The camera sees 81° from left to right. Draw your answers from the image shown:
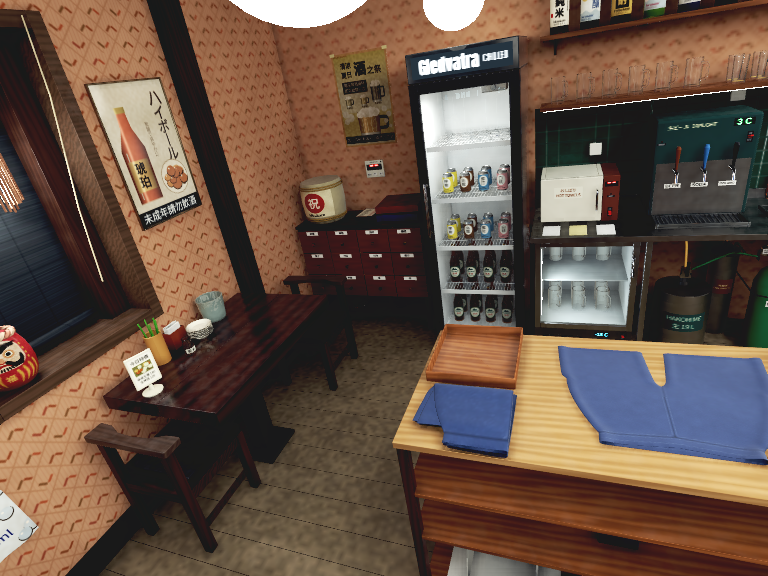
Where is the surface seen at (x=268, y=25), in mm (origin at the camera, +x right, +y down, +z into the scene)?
(-828, -1883, 3246)

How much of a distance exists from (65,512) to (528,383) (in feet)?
6.679

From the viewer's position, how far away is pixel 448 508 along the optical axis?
171.3cm

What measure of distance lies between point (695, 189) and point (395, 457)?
2.254 metres

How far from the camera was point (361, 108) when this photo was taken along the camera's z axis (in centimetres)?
333.4

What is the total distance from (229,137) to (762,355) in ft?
9.515

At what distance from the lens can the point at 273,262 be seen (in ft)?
11.015

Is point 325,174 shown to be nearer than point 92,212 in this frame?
No

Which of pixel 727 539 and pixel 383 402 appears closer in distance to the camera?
pixel 727 539

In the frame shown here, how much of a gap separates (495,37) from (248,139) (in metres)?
1.730

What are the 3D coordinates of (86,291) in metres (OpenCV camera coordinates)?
(-1.481, 0.017, 2.253)

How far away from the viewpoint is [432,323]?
3.578m

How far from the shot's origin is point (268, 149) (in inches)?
128.89

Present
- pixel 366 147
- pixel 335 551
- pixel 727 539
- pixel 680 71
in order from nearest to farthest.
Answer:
1. pixel 727 539
2. pixel 335 551
3. pixel 680 71
4. pixel 366 147

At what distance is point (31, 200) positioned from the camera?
79.75 inches

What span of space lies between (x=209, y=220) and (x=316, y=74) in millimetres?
1420

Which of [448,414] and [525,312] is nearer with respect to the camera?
[448,414]

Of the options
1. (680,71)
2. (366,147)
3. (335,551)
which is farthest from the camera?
(366,147)

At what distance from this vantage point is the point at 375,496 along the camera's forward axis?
226.5 centimetres

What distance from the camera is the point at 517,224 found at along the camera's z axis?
268.3cm

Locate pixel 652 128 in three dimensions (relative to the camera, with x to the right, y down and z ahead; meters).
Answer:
(1.537, -0.913, 2.591)

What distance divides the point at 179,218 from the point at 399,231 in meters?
1.449

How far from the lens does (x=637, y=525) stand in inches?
52.03
